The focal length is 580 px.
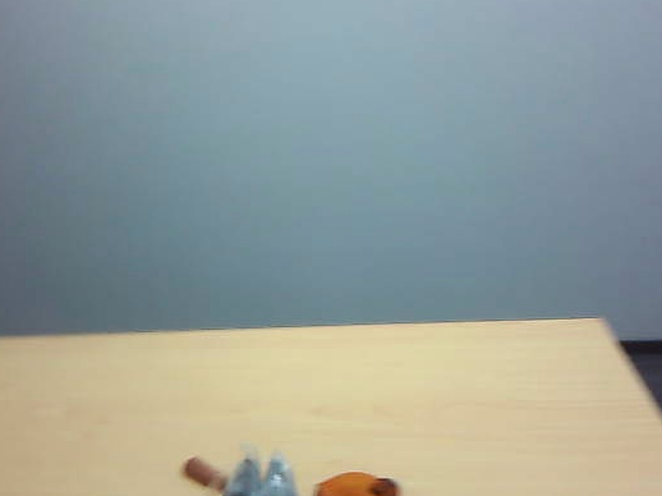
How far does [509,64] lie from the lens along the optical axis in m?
1.580

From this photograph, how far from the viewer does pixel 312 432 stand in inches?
24.30

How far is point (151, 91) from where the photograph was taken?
160.6 centimetres

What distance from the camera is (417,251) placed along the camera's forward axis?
1.815 m

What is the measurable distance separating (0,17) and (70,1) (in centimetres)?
20.1

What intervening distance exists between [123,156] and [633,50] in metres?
1.439

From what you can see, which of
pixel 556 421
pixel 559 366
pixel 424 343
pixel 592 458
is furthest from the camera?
pixel 424 343

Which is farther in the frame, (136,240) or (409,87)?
(136,240)

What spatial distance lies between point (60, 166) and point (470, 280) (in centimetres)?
130.0

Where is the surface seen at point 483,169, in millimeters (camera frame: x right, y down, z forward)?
(445, -229, 1706)

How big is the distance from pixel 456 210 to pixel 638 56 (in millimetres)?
620

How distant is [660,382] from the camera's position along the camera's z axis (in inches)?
76.67

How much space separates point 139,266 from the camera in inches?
72.72

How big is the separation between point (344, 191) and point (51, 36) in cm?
89.7

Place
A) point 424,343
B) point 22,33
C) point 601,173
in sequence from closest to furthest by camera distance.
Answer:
point 424,343 → point 22,33 → point 601,173

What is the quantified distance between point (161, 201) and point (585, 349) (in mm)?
1349

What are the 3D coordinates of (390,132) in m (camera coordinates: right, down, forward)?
(0.169, -0.330, 1.657)

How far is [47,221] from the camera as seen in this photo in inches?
70.33

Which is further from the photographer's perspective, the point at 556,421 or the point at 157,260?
the point at 157,260

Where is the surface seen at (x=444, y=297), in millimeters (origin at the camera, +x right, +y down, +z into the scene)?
(365, 159, 1885)

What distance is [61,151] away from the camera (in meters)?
1.688

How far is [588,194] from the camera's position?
1737 millimetres

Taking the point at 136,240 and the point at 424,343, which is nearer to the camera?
the point at 424,343
